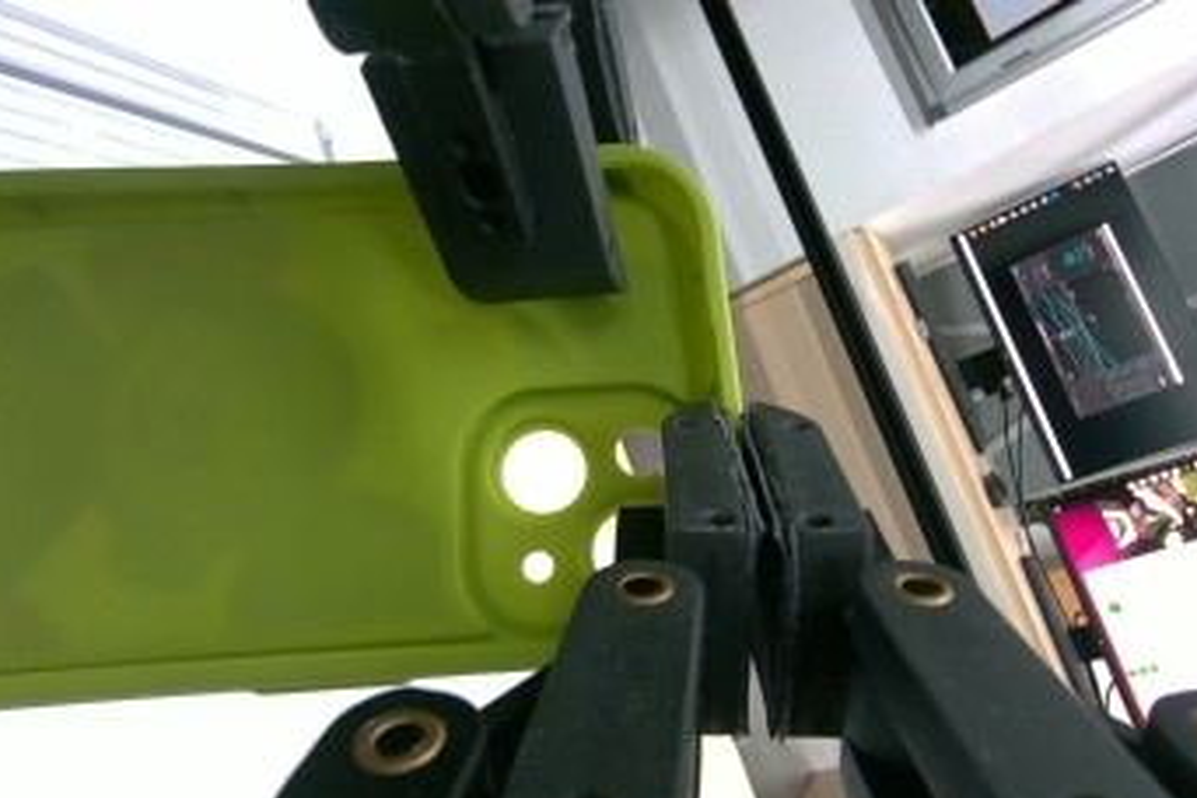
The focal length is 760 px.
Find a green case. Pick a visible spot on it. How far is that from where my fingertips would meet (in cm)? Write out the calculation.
Where the fingertips would meet: pixel (727, 463), depth ≈ 11.2 cm
Green case: pixel (232, 404), depth ≈ 9.9 cm
Ahead = object depth - fingertip depth = 9.9 - 11.2 = -1.3 cm
Right of the fingertips ≈ -6.6 cm
Down from the fingertips ≈ -0.8 cm
Total distance = √(ahead² + right² + down²) = √((-1.3)² + (-6.6)² + (-0.8)²) = 6.8 cm
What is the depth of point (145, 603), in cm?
9.5
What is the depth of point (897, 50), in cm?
136.5
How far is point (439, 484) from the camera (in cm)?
10.0
